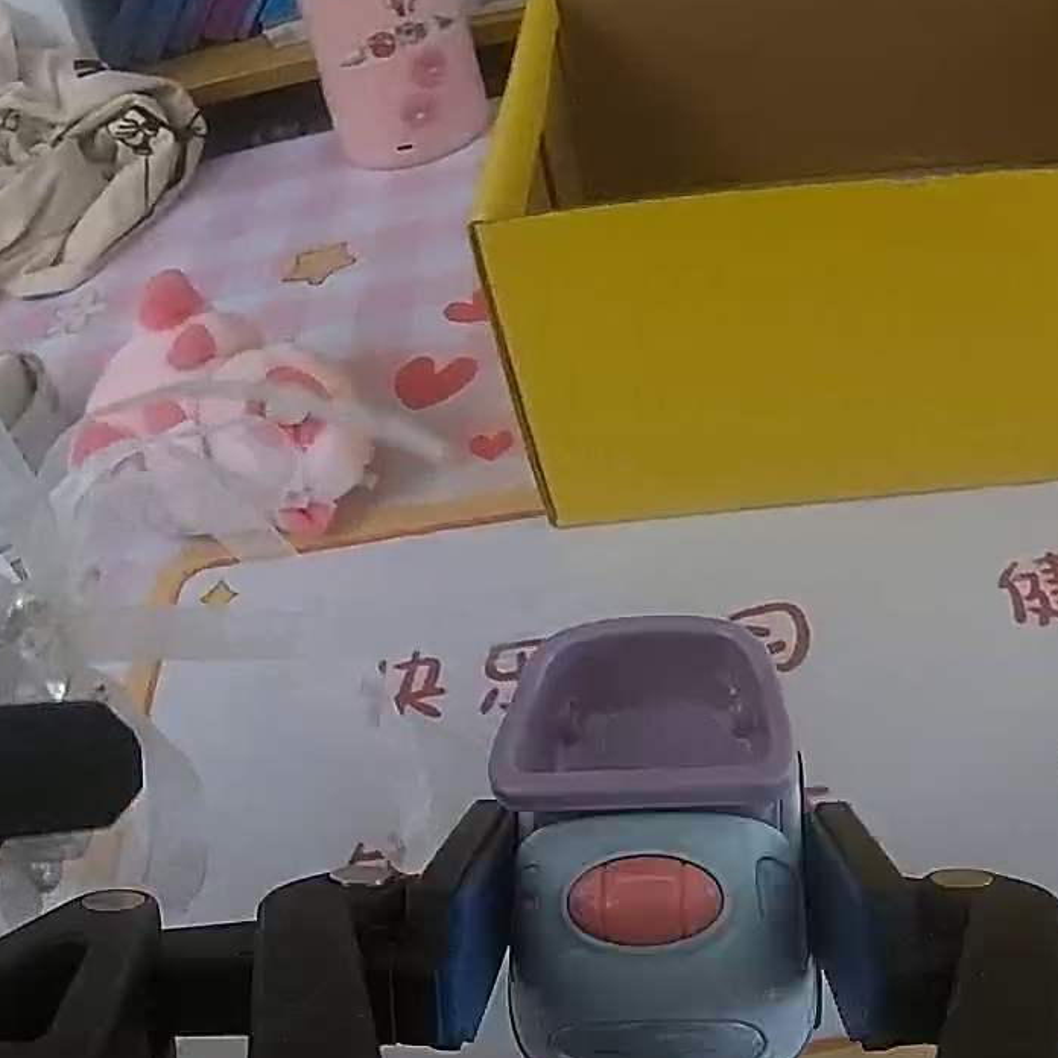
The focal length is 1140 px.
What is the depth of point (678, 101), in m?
0.47
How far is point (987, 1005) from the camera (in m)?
0.07
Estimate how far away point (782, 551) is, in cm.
35.7
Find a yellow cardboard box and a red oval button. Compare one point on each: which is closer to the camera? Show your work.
Yellow cardboard box: pixel (899, 216), depth ≈ 28.4 cm
Red oval button: pixel (628, 902), depth ≈ 11.7 cm
Comparison: 11.7 < 28.4
Closer to the camera: red oval button
